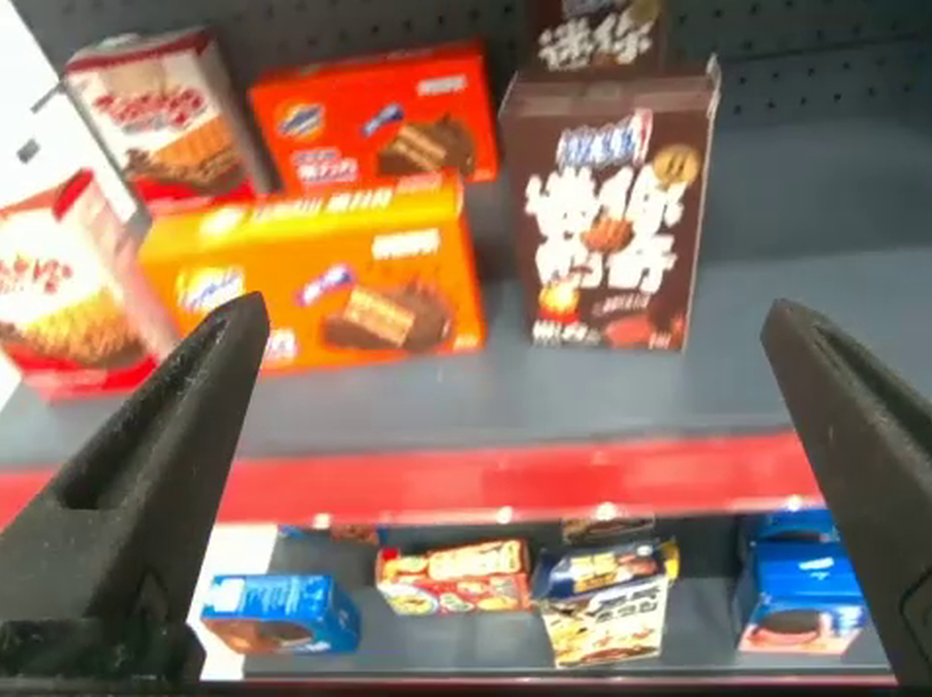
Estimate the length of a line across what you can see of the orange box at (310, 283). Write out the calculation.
Actual size ≈ 17.2 cm
Edges: (167, 302), (473, 262)
Size in the image = √((473 - 167)² + (302 - 262)²) = 309 px
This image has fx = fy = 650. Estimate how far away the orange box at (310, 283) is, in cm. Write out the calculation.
Depth = focal length · actual size / size in the image = 650 · 17.2 / 309 = 36.2 cm
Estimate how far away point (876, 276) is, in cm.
38.6
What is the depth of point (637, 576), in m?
0.54
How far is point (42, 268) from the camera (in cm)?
33.6
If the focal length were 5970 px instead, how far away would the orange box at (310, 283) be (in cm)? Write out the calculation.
Depth = focal length · actual size / size in the image = 5970 · 17.2 / 309 = 332.3 cm
